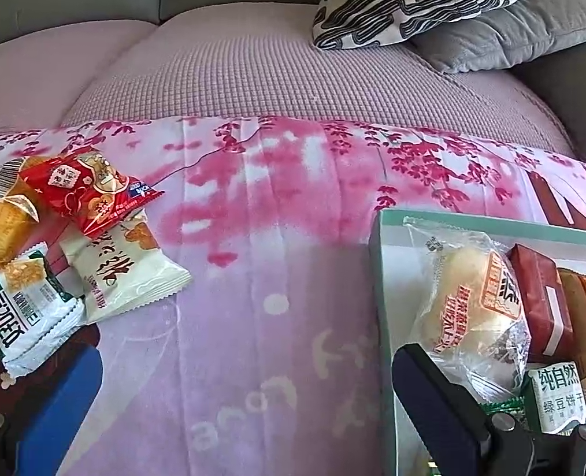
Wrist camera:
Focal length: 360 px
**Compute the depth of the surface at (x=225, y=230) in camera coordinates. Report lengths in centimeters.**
The camera is 23.0 centimeters from the surface at (x=225, y=230).

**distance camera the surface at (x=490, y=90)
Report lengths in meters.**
0.419 meters from the camera.

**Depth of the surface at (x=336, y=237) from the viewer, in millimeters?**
Estimated at 233 millimeters.

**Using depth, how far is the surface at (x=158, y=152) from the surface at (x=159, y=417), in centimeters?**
21.4 centimeters or so.

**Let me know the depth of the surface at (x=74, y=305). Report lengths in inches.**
About 6.4 inches.

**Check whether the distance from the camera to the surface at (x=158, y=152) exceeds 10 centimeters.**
yes

